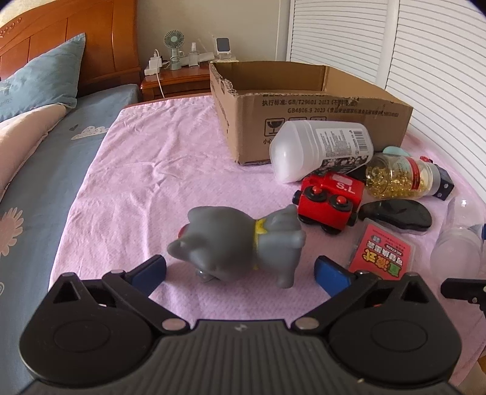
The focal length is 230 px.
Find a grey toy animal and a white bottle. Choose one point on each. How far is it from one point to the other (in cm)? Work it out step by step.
Grey toy animal: pixel (223, 242), depth ≈ 11.4 cm
White bottle: pixel (302, 147), depth ≈ 16.0 cm
Offset in the image plane ≈ 8.3 cm
Depth offset = 16.0 - 11.4 = 4.6 cm
Distance = sqrt(offset in the image plane^2 + depth offset^2) = sqrt(8.3^2 + 4.6^2) = 9.5 cm
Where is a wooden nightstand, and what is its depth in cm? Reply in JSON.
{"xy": [186, 80], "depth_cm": 78.2}
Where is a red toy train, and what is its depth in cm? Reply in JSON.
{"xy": [328, 199], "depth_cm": 16.1}
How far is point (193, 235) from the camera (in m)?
0.114
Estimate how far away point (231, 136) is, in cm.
22.5
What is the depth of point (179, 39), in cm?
82.3
